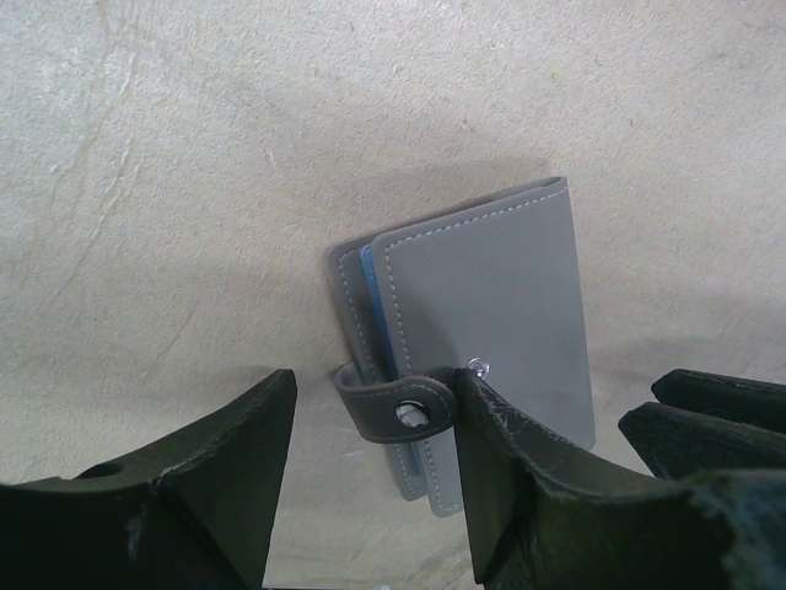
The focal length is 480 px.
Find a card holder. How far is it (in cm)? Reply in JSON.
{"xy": [464, 285], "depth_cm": 14.5}
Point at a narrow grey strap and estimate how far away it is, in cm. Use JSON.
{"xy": [377, 406], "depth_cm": 13.4}
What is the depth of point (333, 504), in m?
0.180
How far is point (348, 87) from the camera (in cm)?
13.8
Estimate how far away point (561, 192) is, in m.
0.151
